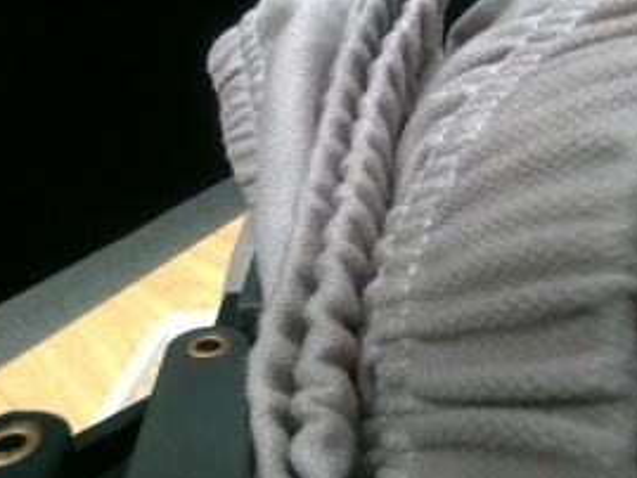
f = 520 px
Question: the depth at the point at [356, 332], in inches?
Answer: Approximately 2.9 inches.

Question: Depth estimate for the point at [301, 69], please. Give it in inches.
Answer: Approximately 3.4 inches.

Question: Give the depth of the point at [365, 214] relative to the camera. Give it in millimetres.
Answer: It's about 75 millimetres away.

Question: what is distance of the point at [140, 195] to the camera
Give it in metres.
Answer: 1.353 metres from the camera.

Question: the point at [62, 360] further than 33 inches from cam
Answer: No.

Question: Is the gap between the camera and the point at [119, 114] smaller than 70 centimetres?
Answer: No.

